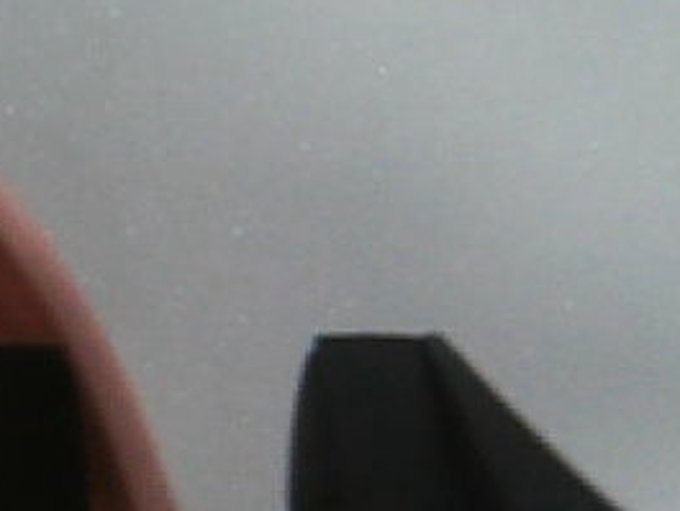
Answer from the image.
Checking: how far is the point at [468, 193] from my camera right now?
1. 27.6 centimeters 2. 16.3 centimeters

2

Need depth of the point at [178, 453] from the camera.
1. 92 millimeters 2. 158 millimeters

2

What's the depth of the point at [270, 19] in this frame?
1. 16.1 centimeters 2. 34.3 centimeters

1

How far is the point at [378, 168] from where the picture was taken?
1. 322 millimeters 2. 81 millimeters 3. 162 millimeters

3

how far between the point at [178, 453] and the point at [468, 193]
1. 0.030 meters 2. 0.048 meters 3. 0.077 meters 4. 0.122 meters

2

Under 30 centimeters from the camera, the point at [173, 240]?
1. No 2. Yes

2

